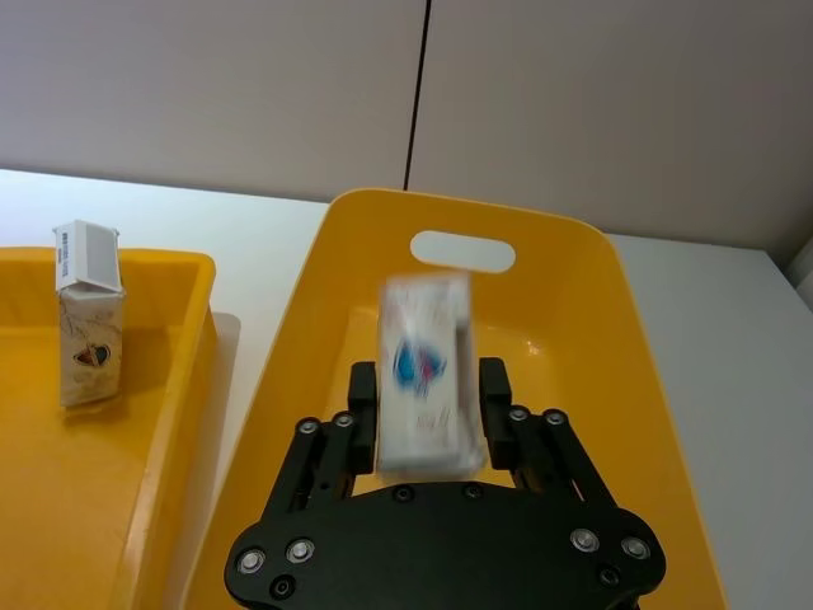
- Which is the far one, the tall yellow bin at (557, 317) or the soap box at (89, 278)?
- The tall yellow bin.
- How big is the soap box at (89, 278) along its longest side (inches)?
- 4.6 inches.
